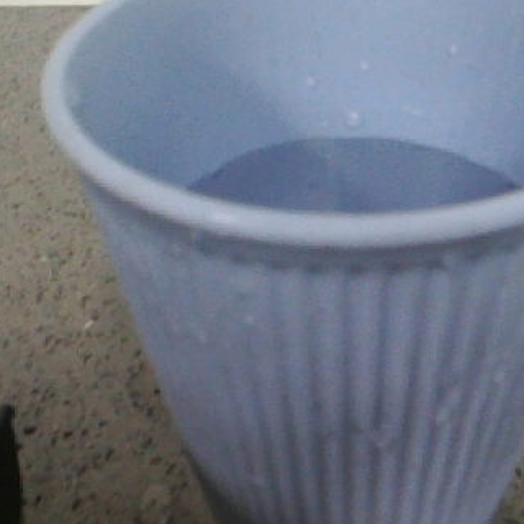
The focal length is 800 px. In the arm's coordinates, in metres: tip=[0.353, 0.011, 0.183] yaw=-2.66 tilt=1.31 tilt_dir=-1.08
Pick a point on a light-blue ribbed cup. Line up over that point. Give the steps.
Light-blue ribbed cup: at (377, 354)
Where the gripper would land: (309, 488)
Error right in the image ≈ 0.011 m
Error up in the image ≈ -0.010 m, ignoring height (the point only appears above the landing spot because of the viewpoint)
Image right, in the arm's axes = (cos(yaw), sin(yaw)) = (cos(-2.66), sin(-2.66)) = (-0.886, -0.463)
Image up, in the arm's axes = (-sin(yaw), cos(yaw)) = (0.463, -0.886)
Move = error right · image right + error up · image up = 0.011 · (-0.886, -0.463) + (-0.010) · (0.463, -0.886) = (-0.014, 0.004) m
Target = tip + move = (0.353, 0.011) + (-0.014, 0.004) = (0.339, 0.015) m
Distance to move = √((-0.014)² + 0.004²) = 0.015 m
Lined up to begin with (within 0.02 m)? 0.015 < 0.02, so yes
